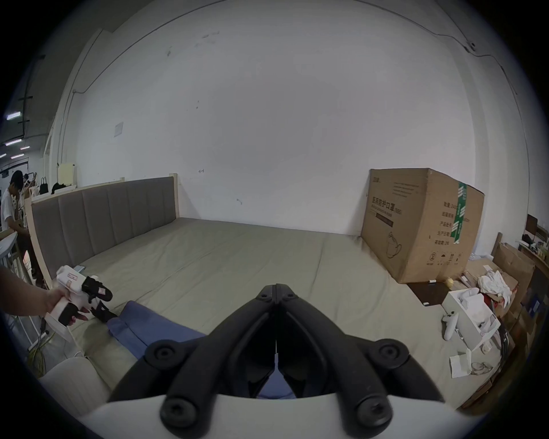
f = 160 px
Relative to the camera, the spot at column 183, row 156 sits at a depth of one hundred fifteen centimetres.
The scene depth at the spot at column 136, row 242 is seventy-three centimetres.
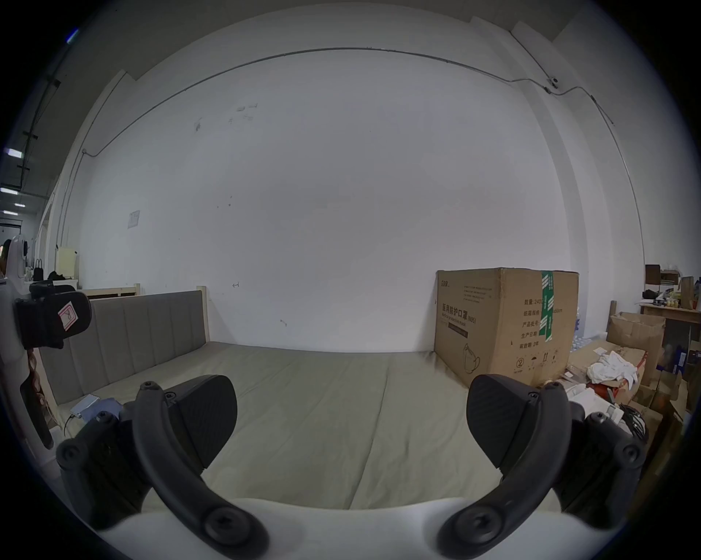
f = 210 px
Relative to the camera, the spot at column 347, row 222 sits at a depth of one hundred nineteen centimetres.
The scene depth at the spot at column 372, row 302 is one hundred twenty centimetres.
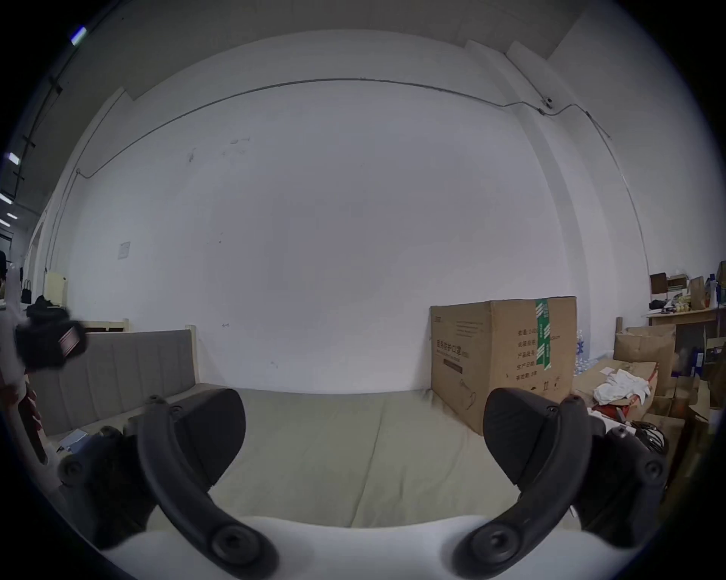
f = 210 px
Relative to the camera, the spot at column 203, row 215 sits at a depth of one hundred twenty-three centimetres.
The scene depth at the spot at column 326, row 142 is one hundred thirty-three centimetres.
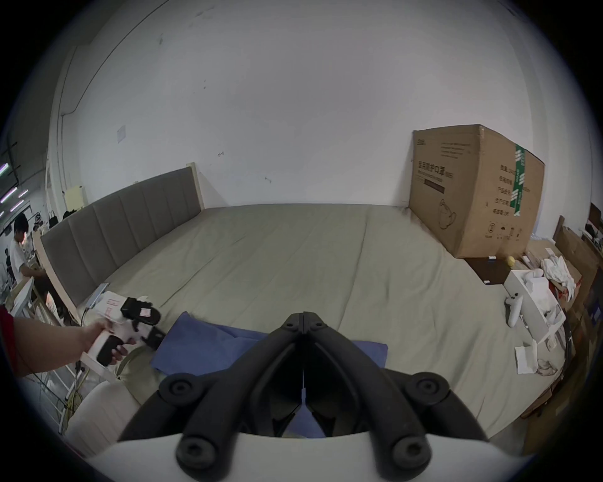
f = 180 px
Relative to the camera, the spot at column 300, row 108 sits at a depth of eighty-seven centimetres.
The scene depth at the spot at column 184, row 215 is one hundred six centimetres.
